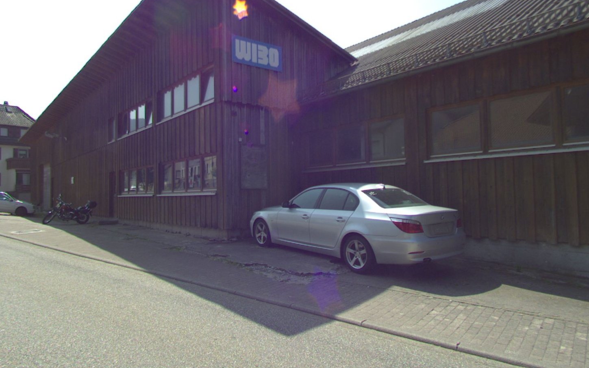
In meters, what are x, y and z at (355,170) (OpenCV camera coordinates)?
(1.48, -0.33, 10.34)

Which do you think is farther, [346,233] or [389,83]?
[389,83]

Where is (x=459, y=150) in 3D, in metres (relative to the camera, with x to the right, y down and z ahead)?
(3.28, -0.67, 8.48)

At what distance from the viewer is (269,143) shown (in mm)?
11117

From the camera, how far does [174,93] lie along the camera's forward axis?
12946 mm

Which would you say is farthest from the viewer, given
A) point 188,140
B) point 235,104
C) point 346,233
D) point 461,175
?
point 188,140

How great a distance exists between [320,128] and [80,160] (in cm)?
1702

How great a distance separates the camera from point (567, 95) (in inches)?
328

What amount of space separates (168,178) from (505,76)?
10.3 m

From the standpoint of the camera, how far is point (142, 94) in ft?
47.6

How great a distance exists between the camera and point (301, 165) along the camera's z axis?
466 inches

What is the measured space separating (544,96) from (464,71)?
1675mm

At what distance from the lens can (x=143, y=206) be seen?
14.5 m

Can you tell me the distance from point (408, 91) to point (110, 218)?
567 inches

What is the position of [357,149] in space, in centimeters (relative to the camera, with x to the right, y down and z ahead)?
(201, -110, 1336)

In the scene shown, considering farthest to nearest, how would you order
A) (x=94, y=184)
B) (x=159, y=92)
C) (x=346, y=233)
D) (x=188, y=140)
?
(x=94, y=184)
(x=159, y=92)
(x=188, y=140)
(x=346, y=233)

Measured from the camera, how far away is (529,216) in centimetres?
742

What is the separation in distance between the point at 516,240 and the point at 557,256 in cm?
62

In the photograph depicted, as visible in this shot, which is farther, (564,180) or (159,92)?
(159,92)

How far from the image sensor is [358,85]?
9.63m

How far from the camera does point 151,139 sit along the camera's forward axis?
45.6 ft

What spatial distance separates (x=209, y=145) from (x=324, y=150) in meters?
3.68

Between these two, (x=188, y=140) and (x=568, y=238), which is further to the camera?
(x=188, y=140)
